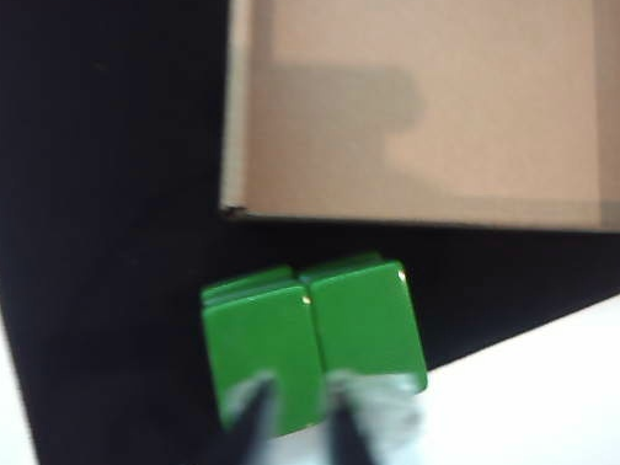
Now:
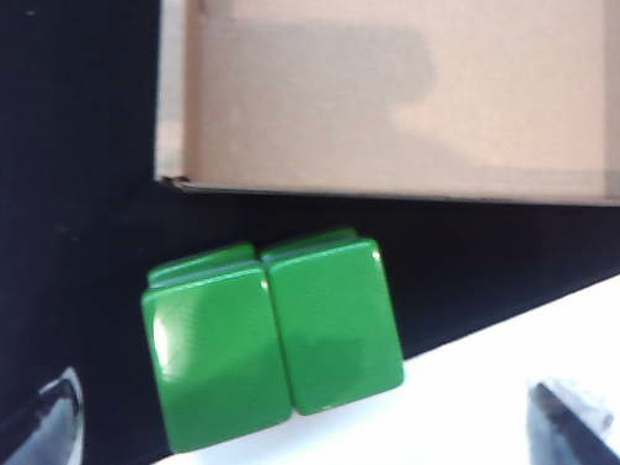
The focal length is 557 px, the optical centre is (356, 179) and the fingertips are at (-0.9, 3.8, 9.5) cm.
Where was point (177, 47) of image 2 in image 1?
[241, 97]
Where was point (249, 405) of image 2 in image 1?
[294, 406]
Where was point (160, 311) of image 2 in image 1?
[218, 323]
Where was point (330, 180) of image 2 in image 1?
[355, 209]
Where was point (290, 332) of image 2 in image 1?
[328, 343]
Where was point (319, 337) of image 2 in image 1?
[353, 348]
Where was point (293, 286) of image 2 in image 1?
[330, 302]
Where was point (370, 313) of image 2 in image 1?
[398, 326]
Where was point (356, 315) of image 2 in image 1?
[385, 328]
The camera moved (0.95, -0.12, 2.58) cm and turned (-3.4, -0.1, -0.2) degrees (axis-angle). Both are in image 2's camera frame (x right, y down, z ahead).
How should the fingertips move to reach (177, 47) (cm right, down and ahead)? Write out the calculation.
Same point in image 1: (241, 97)
Lens distortion: small
Corrected for the turn = (241, 97) rotated by (3.4, 0.1, 0.2) degrees = (241, 63)
Disparity in x = 241 - 177 = 64 px
Pixels from centre = 241 - 356 = -115 px
Depth = (focal length * move right - pixels from centre * move ahead) / disparity = (557 * 0.95 - (-115) * 2.58) / 64 = (529.15 - (-296.7)) / 64 = 825.85 / 64 = 12.9 cm
Right of the camera = (x - centre x) * depth / focal length = (177 - 356) * 12.9 / 557 = -4.1 cm
Down from the camera = (y - centre y) * depth / focal length = (47 - 179) * 12.9 / 557 = -3.1 cm
Offset = (right, down, depth) - fingertips = (-4.1, -3.1, 12.9) - (-0.9, 3.8, 9.5) = (-3.2, -6.9, 3.4) cm
Between the fingers? no
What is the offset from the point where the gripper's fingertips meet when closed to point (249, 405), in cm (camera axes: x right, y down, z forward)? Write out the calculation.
Same point in image 1: (294, 406)
Lens distortion: small
Corrected for the turn = (294, 406) rotated by (3.4, 0.1, 0.2) degrees = (296, 368)
Disparity in x = 296 - 249 = 47 px
Pixels from centre = 296 - 356 = -60 px
Depth = (focal length * move right - pixels from centre * move ahead) / disparity = (557 * 0.95 - (-60) * 2.58) / 47 = (529.15 - (-154.8)) / 47 = 683.95 / 47 = 14.6 cm
Right of the camera = (x - centre x) * depth / focal length = (249 - 356) * 14.6 / 557 = -2.8 cm
Down from the camera = (y - centre y) * depth / focal length = (405 - 179) * 14.6 / 557 = 5.9 cm
Offset = (right, down, depth) - fingertips = (-2.8, 5.9, 14.6) - (-0.9, 3.8, 9.5) = (-1.9, 2.1, 5.1) cm
Between the fingers? no
